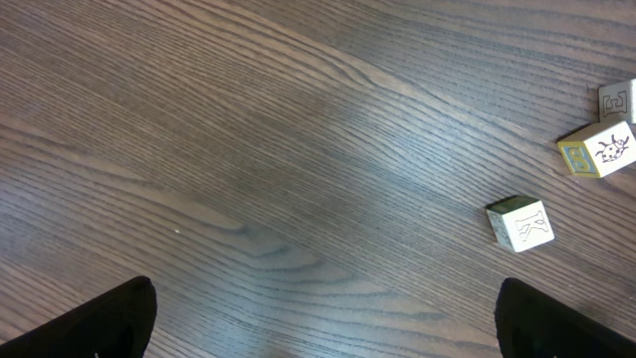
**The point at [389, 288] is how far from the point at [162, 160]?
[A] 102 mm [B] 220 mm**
[B]

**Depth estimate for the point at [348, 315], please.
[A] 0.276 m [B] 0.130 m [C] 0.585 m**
[A]

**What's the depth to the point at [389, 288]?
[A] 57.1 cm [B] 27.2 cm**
[B]

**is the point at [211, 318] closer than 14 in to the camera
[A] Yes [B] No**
[A]

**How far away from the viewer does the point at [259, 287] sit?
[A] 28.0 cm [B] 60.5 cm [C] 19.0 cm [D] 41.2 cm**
[A]

